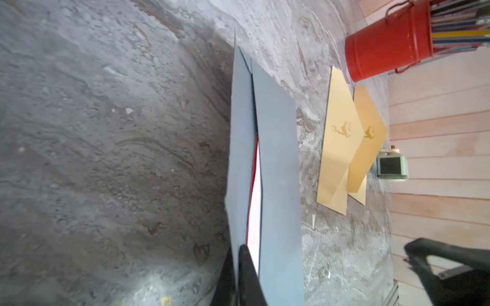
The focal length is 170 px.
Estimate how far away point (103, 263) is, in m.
0.090
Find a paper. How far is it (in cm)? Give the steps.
Pixel: (344, 133)
Edges: (334, 210), (349, 89)
Apparent span = sqrt((349 - 334)^2 + (210 - 89)^2) = 122 px
Actual span ≈ 18.5 cm
Depth = focal length * actual span / apparent span = 170 * 18.5 / 122 = 25.8 cm
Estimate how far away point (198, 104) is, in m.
0.129
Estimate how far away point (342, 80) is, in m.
0.291
